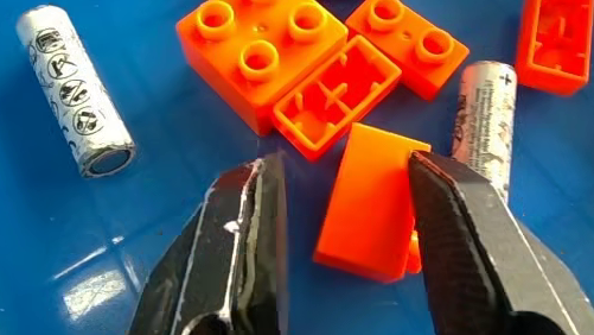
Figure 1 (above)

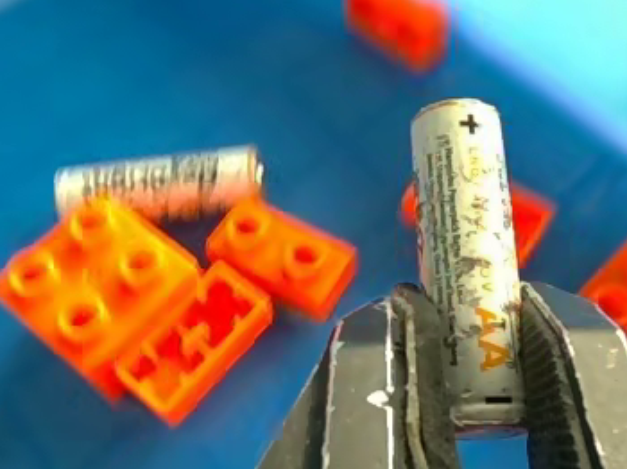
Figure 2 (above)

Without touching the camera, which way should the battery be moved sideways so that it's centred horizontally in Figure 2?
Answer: left
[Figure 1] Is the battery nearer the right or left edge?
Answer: left
